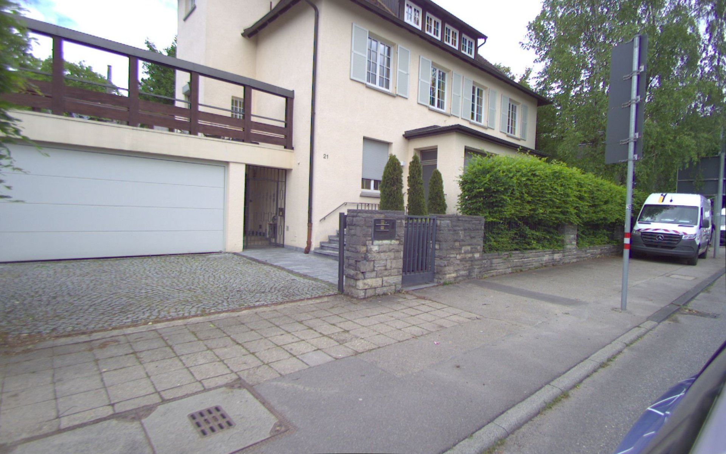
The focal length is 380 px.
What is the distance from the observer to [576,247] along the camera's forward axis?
484 inches

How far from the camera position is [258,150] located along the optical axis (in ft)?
37.0

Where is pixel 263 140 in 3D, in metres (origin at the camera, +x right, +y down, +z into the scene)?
(-2.88, -2.41, 11.40)

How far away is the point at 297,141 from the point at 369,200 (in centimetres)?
296

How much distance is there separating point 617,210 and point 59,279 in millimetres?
16379

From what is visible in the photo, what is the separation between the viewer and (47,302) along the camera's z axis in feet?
17.6

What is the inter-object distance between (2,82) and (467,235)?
24.4 feet

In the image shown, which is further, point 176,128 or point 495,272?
point 176,128

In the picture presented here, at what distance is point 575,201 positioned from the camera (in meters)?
11.4

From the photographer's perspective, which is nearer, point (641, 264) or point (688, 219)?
point (641, 264)

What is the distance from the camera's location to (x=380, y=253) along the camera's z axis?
21.0 feet

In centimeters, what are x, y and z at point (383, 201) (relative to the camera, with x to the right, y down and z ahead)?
(69, -55, 1006)

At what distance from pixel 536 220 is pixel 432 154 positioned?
14.0ft

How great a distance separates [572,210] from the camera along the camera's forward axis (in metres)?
11.1

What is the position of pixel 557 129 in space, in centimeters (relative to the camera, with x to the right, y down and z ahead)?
(1016, -454, 1913)

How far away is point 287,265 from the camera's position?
9.09 meters

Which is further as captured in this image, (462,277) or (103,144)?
(103,144)

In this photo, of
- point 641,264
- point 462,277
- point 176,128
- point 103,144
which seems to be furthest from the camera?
point 641,264

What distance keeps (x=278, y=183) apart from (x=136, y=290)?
7.13m

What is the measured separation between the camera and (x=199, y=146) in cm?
1015

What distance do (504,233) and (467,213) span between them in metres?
1.86

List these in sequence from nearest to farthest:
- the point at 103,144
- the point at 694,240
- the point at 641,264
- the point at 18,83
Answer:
the point at 18,83 → the point at 103,144 → the point at 641,264 → the point at 694,240

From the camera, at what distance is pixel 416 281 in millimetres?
7364
